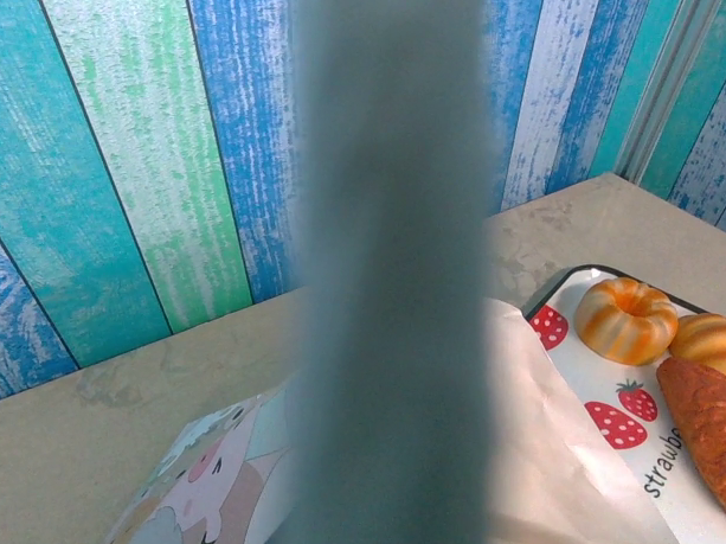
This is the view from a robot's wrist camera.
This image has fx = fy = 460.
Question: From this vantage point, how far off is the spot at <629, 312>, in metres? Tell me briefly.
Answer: Measured from the camera, the spot at <629, 312> is 0.473 m away.

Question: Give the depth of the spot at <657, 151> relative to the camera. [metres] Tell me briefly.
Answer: Seen from the camera, the spot at <657, 151> lies at a depth of 0.736 m.

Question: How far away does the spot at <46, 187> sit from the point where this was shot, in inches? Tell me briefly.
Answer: The depth of the spot at <46, 187> is 14.5 in.

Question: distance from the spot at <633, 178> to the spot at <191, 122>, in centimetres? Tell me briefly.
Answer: The spot at <191, 122> lies at a distance from the spot at <633, 178> of about 70.7 cm.

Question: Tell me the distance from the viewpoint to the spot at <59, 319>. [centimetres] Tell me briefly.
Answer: Looking through the camera, the spot at <59, 319> is about 43.3 cm away.

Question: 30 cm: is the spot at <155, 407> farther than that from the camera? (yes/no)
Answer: yes

